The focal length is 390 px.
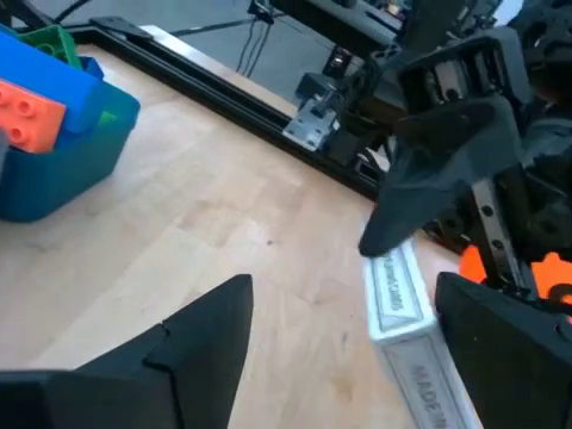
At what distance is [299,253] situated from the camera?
0.38 metres

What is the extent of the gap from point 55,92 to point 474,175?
24.0 cm

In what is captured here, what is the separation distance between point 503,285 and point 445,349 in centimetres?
13.3

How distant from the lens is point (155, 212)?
1.102 ft

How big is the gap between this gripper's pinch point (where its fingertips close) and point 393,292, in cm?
2.0

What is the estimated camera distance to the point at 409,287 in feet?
0.38

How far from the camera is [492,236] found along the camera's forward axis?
0.644ft

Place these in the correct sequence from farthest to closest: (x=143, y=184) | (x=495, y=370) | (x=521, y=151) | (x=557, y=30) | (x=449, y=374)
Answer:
1. (x=143, y=184)
2. (x=557, y=30)
3. (x=521, y=151)
4. (x=449, y=374)
5. (x=495, y=370)

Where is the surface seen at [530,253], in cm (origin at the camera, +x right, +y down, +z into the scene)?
(12.7, 2.0, 19.2)

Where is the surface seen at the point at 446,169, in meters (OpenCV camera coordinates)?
(0.064, -0.018, 0.151)

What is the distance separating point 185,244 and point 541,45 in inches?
11.29

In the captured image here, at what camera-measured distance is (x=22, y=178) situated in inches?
9.56

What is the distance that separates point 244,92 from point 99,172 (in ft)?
0.99

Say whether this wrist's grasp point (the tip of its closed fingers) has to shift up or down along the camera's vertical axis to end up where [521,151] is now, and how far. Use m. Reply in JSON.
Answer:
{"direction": "up", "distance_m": 0.046}

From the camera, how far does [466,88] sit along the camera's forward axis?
0.553 feet

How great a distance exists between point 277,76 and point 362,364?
3203 mm

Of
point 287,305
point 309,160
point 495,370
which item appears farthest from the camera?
point 309,160

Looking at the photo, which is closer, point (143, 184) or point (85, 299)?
point (85, 299)

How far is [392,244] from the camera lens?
0.465 feet

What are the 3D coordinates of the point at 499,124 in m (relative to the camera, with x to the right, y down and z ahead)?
(0.085, -0.036, 0.148)

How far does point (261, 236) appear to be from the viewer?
0.37 m

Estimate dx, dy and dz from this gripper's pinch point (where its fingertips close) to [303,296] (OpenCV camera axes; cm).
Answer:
(0.0, 5.0, 22.5)

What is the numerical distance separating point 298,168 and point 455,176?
0.36 m

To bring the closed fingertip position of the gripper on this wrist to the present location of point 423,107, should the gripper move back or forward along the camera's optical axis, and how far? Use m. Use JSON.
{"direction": "forward", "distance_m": 0.081}

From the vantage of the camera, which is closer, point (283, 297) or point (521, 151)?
point (521, 151)

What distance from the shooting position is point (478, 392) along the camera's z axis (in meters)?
0.08

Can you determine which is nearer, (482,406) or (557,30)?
(482,406)
